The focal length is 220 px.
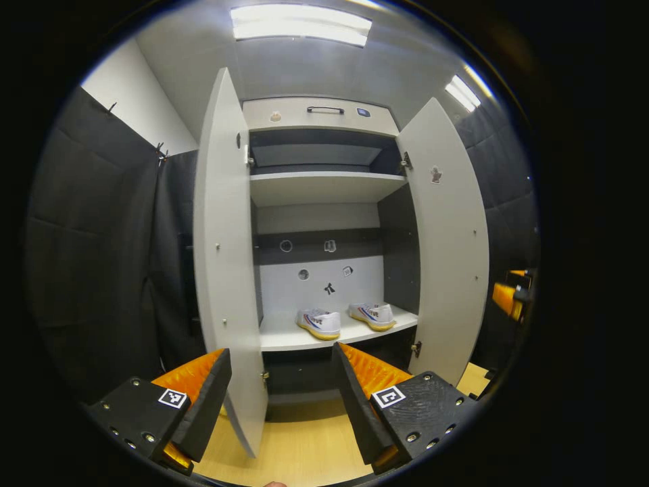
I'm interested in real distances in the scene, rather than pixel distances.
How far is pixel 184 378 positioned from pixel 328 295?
29.93 inches

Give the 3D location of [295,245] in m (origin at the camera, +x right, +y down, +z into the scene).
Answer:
(-0.106, 0.007, 0.793)

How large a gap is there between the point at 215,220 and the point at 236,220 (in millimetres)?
126

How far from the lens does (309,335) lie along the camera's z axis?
1.955 ft

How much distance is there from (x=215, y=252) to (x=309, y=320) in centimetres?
47.2

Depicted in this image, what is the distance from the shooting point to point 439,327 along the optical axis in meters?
0.510

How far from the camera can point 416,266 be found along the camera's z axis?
0.654 m

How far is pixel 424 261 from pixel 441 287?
0.112 metres

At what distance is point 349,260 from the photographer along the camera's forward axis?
2.775 ft

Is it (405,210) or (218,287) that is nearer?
(218,287)

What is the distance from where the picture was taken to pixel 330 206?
834 millimetres

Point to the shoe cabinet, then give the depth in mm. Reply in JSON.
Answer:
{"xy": [322, 203], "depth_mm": 810}

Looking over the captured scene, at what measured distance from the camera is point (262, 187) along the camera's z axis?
0.567 metres

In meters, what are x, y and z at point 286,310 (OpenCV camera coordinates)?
(-0.137, 0.290, 0.772)

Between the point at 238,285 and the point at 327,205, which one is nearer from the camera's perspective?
the point at 238,285

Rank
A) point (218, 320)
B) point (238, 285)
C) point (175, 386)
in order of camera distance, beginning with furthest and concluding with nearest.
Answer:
point (238, 285) → point (218, 320) → point (175, 386)

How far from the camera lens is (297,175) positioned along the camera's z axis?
52.8cm

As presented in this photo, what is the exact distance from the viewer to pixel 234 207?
1.158 ft

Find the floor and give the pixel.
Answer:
[308,446]
